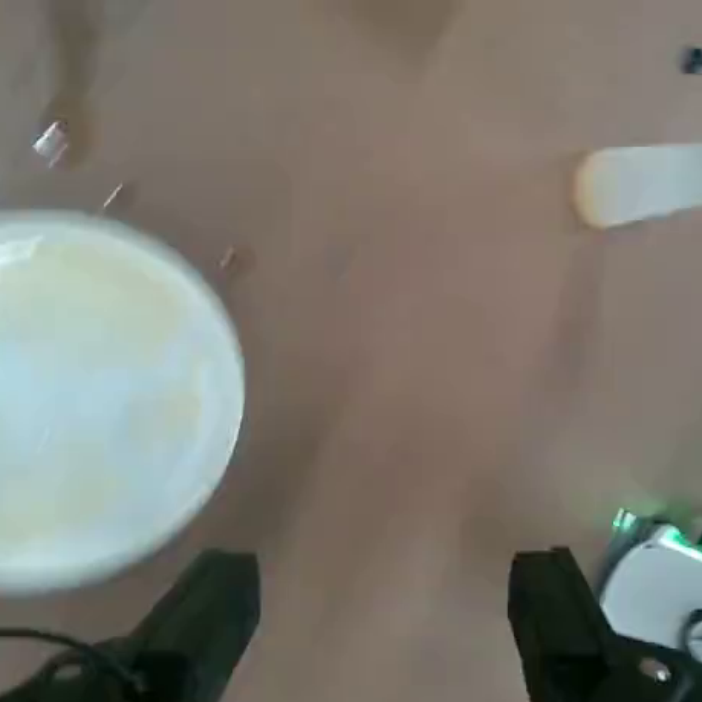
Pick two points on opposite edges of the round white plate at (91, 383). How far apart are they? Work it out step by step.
Actual size ≈ 18.8 cm
Edges: (88, 216), (88, 580)
Apparent size = 580 - 216 = 364 px
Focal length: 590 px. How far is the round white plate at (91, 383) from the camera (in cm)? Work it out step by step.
Distance = focal length · actual size / apparent size = 590 · 18.8 / 364 = 30.5 cm
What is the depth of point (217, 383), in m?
0.342
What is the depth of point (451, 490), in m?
0.480
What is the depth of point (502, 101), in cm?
46.4
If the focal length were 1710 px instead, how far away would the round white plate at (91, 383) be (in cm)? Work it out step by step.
Distance = focal length · actual size / apparent size = 1710 · 18.8 / 364 = 88.3 cm
